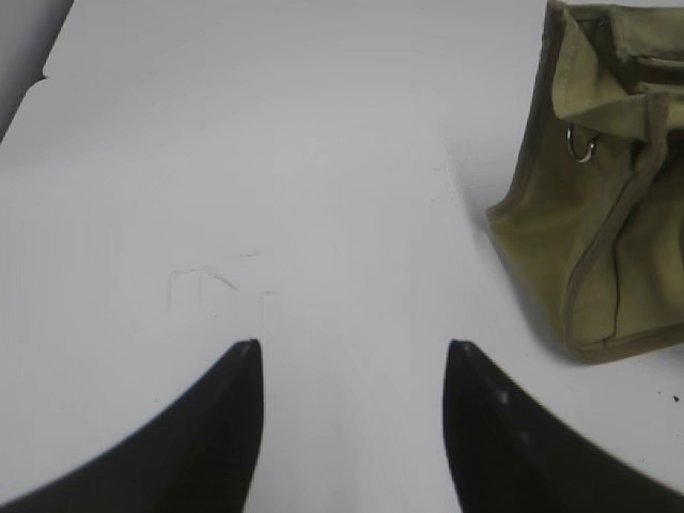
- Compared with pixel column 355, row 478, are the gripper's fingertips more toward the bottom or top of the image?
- Top.
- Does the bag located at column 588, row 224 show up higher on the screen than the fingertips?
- Yes.
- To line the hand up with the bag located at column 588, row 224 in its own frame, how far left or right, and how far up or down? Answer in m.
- 0.139m to the right, 0.026m down.
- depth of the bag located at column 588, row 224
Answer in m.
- 0.308m.
